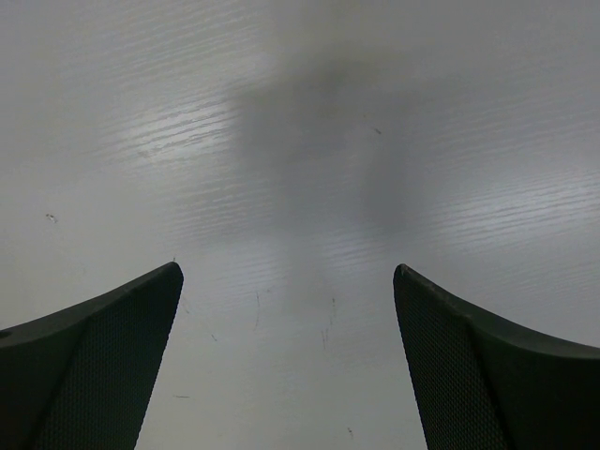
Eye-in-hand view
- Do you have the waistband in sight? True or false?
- False
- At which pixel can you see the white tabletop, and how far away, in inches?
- (300, 141), 9 in
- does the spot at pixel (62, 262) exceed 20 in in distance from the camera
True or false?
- False
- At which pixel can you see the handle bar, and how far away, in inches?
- Handle bar not visible
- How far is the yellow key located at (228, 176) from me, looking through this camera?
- Not in the image
